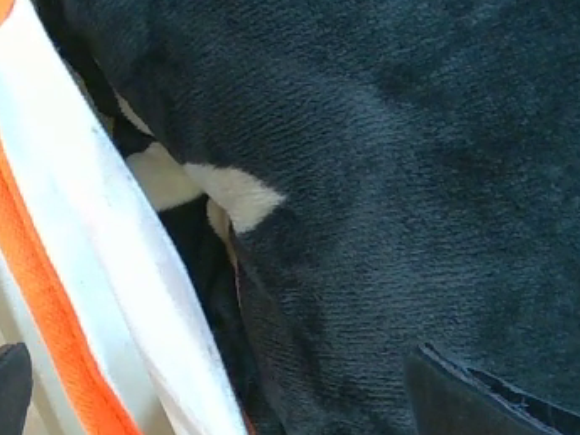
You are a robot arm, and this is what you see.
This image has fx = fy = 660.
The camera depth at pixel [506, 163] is 178 millimeters.
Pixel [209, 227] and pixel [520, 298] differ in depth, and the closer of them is pixel [520, 298].
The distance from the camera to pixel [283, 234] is 221 millimeters.
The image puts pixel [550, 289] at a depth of 182 millimeters.
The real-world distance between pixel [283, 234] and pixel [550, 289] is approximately 83 millimeters.
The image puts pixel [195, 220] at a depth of 304 millimeters.
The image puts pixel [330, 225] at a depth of 208 millimeters.
